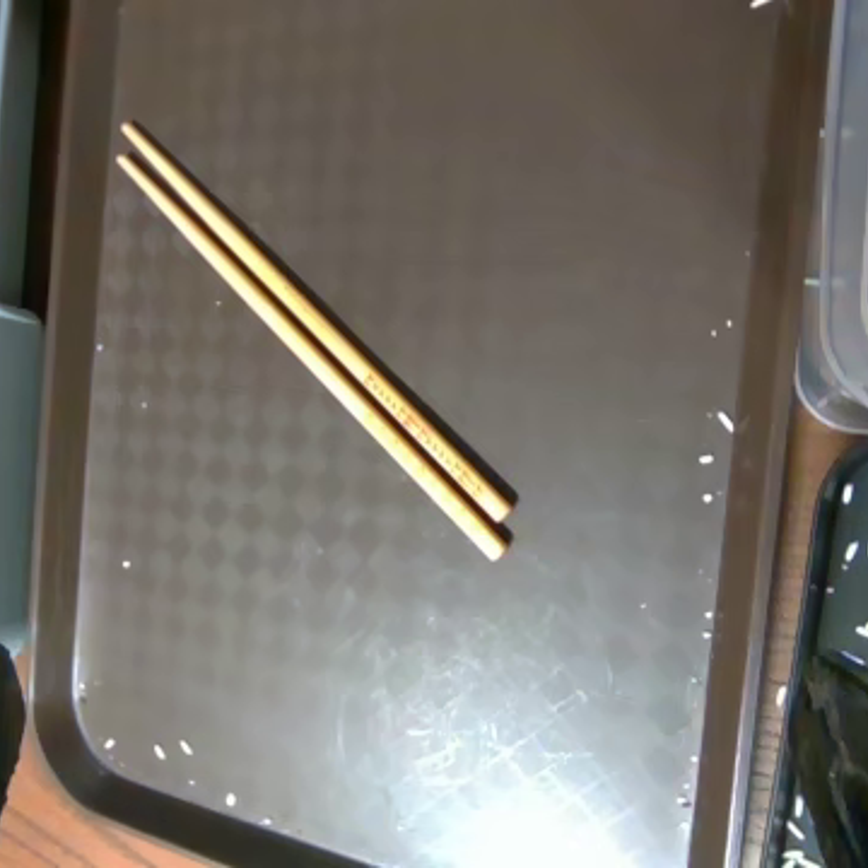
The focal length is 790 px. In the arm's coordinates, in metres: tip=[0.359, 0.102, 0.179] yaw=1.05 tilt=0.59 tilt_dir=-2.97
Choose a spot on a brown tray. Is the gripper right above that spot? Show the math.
Brown tray: pixel (331, 690)
Where the gripper would land: (613, 541)
Gap right in the image ≈ -0.109 m
Gap up in the image ≈ -0.065 m
Image right, in the arm's axes = (cos(yaw), sin(yaw)) = (cos(1.05), sin(1.05)) = (0.498, 0.867)
Image up, in the arm's axes = (-sin(yaw), cos(yaw)) = (-0.867, 0.498)
Move = gap right × image right + gap up × image up = -0.109 × (0.498, 0.867) + (-0.065) × (-0.867, 0.498) = (0.002, -0.127) m
Goal = tip + move = (0.359, 0.102) + (0.002, -0.127) = (0.361, -0.025) m
Length of the move = √(0.002² + (-0.127)²) = 0.127 m
Lined up (within 0.02 m)? 0.127 ≥ 0.02, so no
